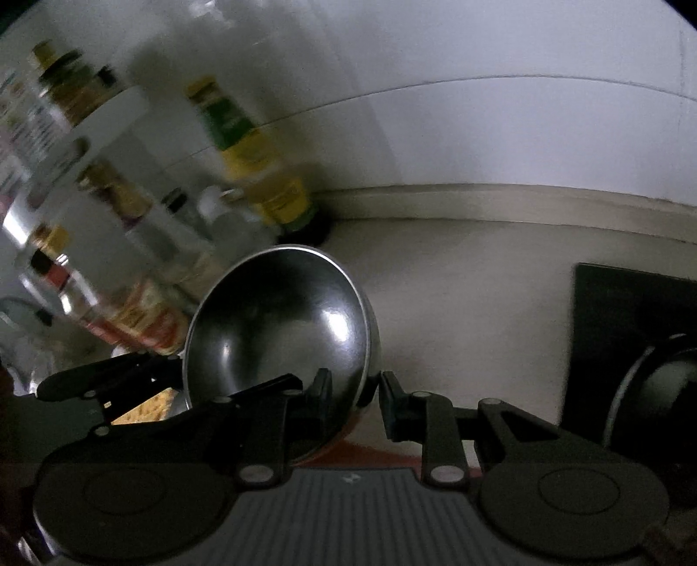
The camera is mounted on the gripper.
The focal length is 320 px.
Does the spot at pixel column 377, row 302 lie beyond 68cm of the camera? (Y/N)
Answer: N
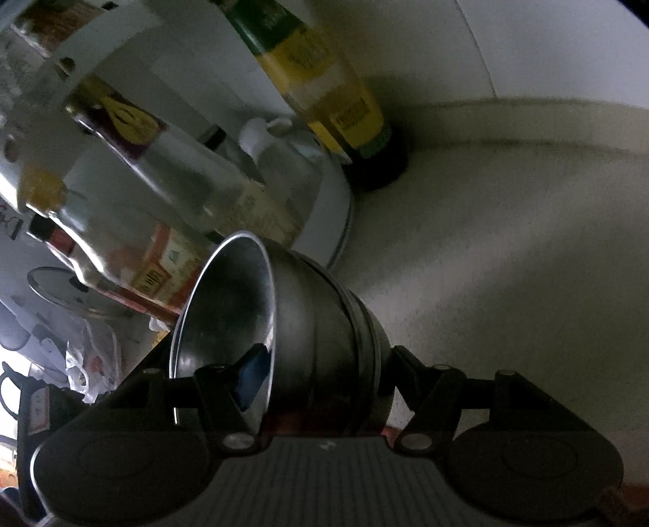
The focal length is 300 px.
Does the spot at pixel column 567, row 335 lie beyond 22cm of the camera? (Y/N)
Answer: N
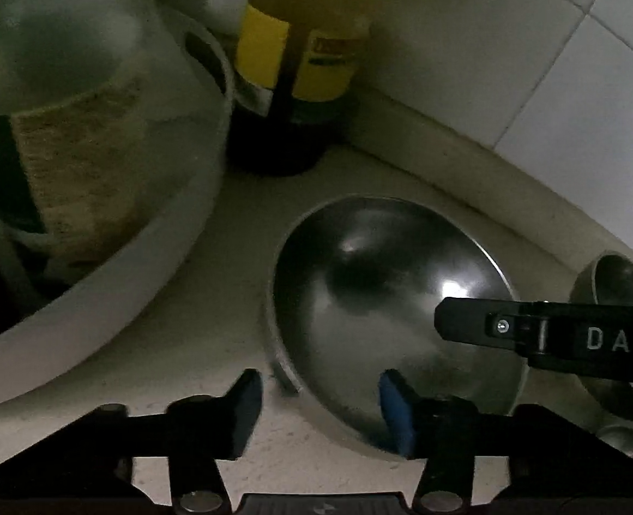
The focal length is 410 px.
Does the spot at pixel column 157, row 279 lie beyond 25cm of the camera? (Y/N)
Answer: N
